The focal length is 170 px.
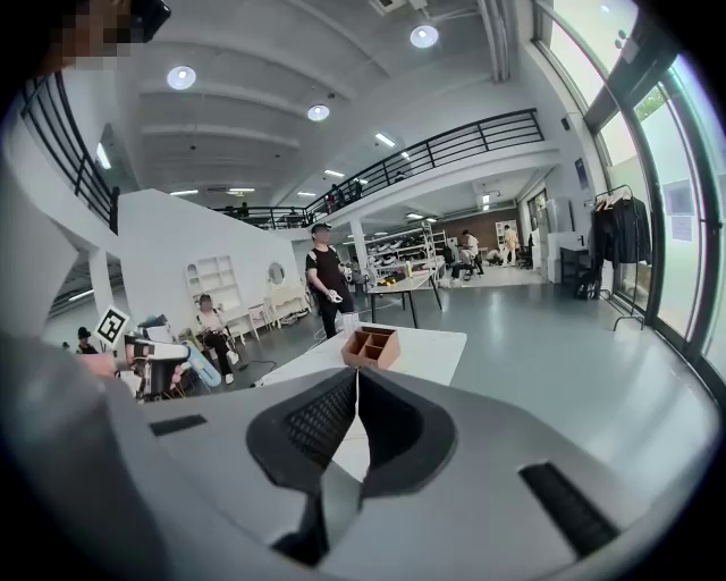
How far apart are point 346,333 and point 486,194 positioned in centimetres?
536.6

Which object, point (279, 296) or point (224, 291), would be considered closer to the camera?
point (224, 291)

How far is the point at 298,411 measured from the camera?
63mm

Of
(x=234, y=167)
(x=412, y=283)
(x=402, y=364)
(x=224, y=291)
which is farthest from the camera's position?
(x=234, y=167)

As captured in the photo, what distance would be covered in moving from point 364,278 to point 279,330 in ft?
8.574

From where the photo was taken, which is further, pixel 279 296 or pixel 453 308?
pixel 279 296

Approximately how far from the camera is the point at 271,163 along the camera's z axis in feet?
17.634

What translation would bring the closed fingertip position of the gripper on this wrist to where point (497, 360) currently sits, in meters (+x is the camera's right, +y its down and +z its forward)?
(1.411, 0.706, 1.321)

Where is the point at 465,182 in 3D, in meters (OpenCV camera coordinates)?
(2.234, -2.258, 3.029)

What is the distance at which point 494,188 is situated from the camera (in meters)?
3.748

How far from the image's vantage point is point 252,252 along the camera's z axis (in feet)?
12.189

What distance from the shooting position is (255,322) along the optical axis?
3631 mm

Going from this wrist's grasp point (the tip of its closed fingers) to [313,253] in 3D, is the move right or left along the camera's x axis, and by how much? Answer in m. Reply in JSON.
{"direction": "left", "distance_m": 0.541}

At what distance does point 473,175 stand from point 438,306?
2.858 m

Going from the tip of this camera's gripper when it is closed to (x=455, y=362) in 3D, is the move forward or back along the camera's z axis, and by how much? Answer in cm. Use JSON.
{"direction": "forward", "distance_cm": 45.0}

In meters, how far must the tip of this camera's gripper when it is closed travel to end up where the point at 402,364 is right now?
0.609

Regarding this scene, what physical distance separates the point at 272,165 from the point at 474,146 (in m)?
6.756

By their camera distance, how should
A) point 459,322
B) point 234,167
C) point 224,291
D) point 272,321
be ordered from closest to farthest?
point 459,322 → point 224,291 → point 272,321 → point 234,167

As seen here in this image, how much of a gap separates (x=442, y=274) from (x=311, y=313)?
13.621 feet

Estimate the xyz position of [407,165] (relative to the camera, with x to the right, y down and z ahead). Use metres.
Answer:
(1.210, -3.207, 3.886)

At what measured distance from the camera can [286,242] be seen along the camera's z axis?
14.859ft

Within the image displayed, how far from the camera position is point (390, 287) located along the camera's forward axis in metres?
2.160

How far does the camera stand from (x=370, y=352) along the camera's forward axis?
663 millimetres

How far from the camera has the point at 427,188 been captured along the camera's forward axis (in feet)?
11.654

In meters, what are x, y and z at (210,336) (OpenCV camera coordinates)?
(-2.127, 0.696, 1.905)

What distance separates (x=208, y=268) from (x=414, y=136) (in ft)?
18.819

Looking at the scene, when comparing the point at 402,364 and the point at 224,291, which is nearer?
the point at 402,364
